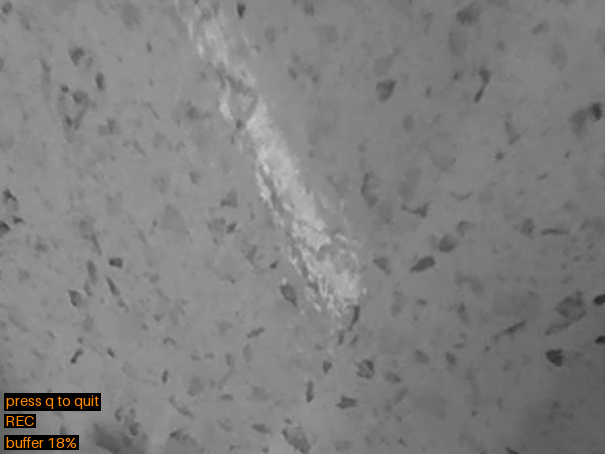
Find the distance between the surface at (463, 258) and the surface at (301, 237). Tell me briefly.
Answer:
The surface at (463, 258) and the surface at (301, 237) are 2cm apart.
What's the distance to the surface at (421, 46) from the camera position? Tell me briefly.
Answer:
The surface at (421, 46) is at a depth of 9cm.
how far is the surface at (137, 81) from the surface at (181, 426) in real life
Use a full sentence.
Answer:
The straight-line distance between the surface at (181, 426) and the surface at (137, 81) is 5cm.
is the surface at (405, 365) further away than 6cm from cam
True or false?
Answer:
true
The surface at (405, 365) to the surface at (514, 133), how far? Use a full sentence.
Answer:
The distance separating the surface at (405, 365) and the surface at (514, 133) is roughly 3cm.
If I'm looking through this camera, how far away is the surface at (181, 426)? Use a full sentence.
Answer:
The z-distance from the camera to the surface at (181, 426) is 12cm.
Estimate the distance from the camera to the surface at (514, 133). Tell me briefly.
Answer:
Measured from the camera, the surface at (514, 133) is 9cm away.
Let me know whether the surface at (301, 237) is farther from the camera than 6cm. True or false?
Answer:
true
